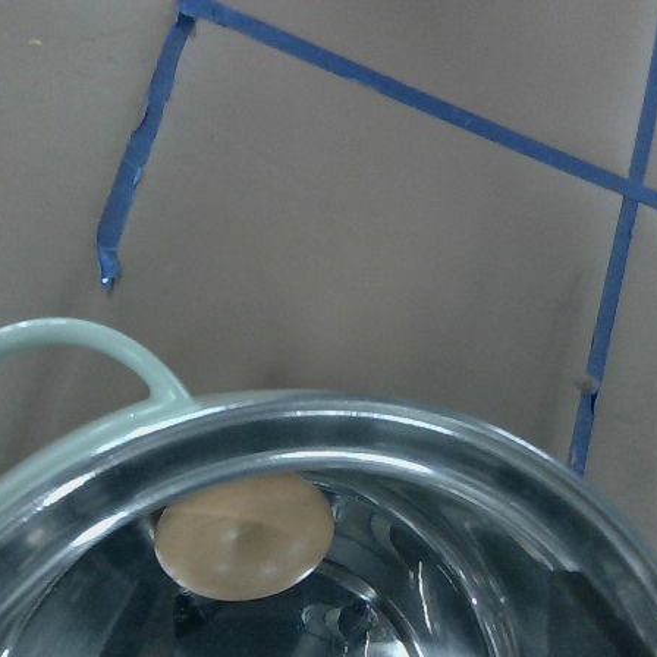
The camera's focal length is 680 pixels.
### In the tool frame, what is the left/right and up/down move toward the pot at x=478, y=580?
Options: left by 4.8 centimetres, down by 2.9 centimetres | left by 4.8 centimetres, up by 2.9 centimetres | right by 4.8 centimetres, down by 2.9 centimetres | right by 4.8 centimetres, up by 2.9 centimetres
right by 4.8 centimetres, down by 2.9 centimetres

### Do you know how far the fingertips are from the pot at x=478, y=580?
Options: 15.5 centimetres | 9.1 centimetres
9.1 centimetres

